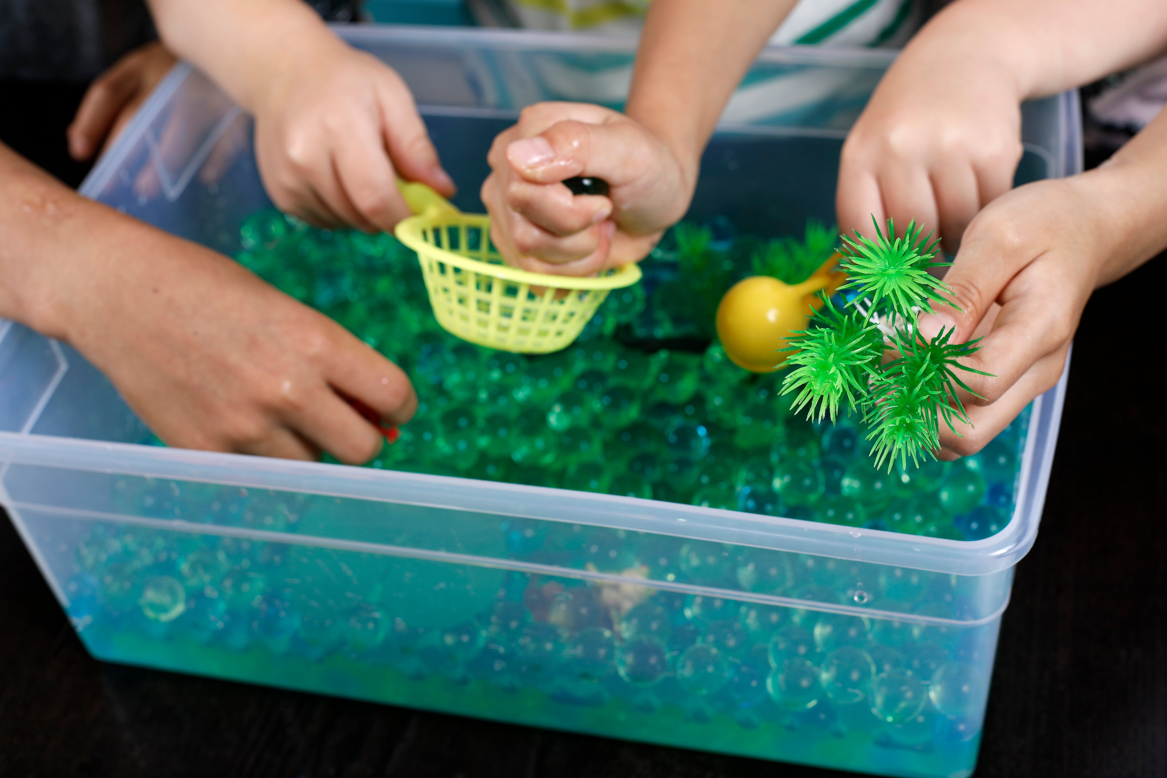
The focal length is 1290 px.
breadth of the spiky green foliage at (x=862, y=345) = 7.6 centimeters
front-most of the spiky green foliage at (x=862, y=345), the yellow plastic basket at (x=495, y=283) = The spiky green foliage
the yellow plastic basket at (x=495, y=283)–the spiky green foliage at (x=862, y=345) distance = 16.6 centimeters
